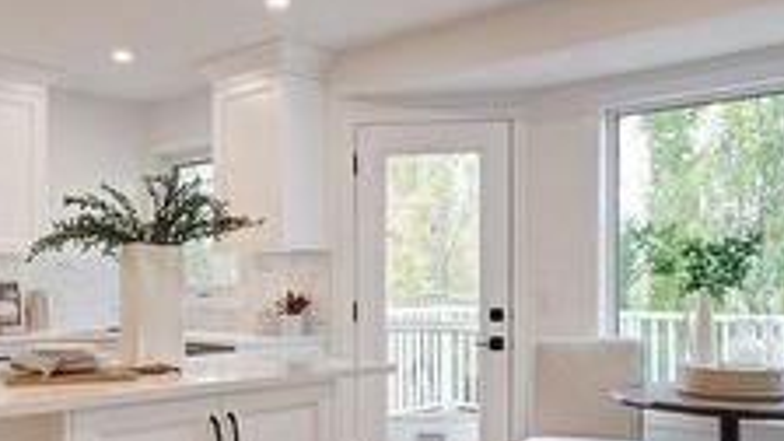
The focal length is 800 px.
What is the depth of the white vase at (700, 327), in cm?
322.9
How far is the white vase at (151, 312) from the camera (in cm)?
245.5
